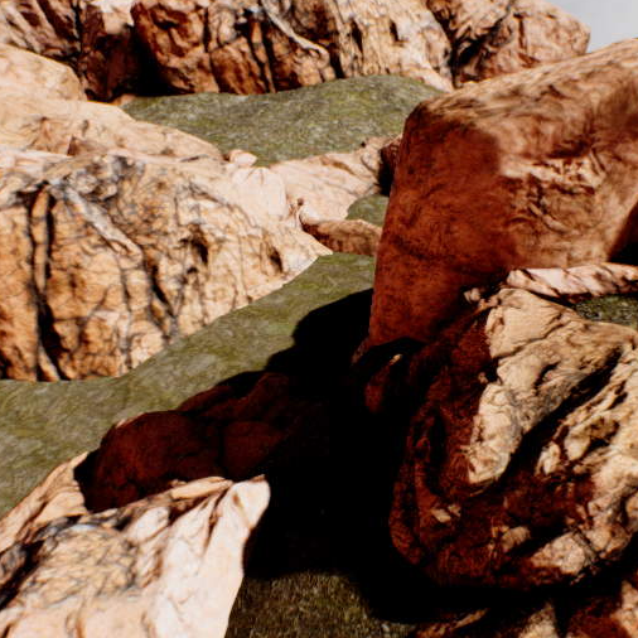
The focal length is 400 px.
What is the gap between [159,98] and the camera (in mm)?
51033

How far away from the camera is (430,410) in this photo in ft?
17.1

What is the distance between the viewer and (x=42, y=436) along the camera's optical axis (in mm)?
13960

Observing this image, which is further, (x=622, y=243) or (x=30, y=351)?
(x=30, y=351)

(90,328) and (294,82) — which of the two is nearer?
(90,328)

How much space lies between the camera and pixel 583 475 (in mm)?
3619

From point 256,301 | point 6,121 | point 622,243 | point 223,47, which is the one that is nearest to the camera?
point 622,243

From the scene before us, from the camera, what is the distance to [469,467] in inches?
156

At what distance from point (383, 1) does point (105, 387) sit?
62.0 m

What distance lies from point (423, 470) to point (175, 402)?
11802mm

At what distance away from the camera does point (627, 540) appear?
3573 millimetres

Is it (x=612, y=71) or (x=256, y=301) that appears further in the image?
(x=256, y=301)

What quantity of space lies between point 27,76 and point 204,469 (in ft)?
161

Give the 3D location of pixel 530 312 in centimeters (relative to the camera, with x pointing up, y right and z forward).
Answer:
(9, 263, 496)

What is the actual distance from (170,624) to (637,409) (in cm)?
579

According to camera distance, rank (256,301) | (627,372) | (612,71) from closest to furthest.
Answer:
(627,372) < (612,71) < (256,301)

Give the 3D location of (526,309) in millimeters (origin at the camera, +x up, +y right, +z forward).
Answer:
(125, 2599, 4980)

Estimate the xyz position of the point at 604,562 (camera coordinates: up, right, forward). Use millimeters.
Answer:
(-2152, 2530, 3584)

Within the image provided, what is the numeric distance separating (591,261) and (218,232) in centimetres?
1589

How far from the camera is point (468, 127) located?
538 centimetres

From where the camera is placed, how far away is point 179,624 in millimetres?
5166

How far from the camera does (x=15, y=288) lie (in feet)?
53.6

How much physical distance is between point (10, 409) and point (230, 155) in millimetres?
25907
